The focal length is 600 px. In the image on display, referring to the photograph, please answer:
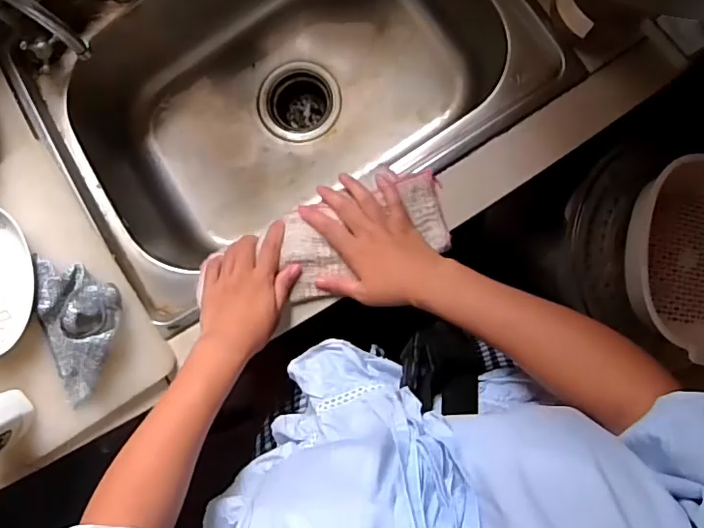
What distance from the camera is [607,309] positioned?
62.5 centimetres

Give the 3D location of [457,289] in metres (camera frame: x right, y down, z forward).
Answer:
(0.086, 0.020, 0.475)

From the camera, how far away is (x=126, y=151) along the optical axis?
75.1cm

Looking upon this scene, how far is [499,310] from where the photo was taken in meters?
0.452

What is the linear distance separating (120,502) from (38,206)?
33.9 centimetres

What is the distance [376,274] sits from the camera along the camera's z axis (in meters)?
0.523

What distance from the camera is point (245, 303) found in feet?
1.703

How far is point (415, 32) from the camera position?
0.749 m

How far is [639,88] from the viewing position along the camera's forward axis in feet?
1.854

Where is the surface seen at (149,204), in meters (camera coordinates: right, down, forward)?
(-0.265, -0.079, 0.748)

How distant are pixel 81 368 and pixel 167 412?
0.173 m

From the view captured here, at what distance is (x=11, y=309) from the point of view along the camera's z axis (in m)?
0.558

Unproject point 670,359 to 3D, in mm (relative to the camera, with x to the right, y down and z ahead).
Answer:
(400, 115, 655)

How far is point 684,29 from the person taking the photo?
492 mm

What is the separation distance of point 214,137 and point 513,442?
610mm
